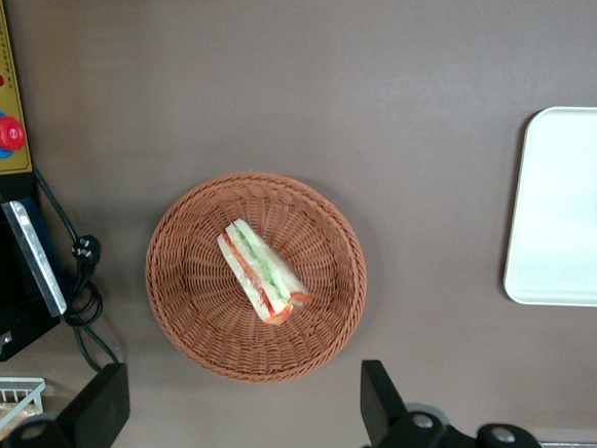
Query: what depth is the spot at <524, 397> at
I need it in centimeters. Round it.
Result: 60 cm
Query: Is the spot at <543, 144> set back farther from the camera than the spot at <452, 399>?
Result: no
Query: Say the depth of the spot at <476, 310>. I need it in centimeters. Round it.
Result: 57 cm
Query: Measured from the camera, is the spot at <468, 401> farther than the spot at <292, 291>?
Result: yes
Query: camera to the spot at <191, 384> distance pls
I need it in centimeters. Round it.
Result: 62 cm
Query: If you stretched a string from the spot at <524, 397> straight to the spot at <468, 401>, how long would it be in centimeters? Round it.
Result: 8 cm
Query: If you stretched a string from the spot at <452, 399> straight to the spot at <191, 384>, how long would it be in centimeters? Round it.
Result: 41 cm
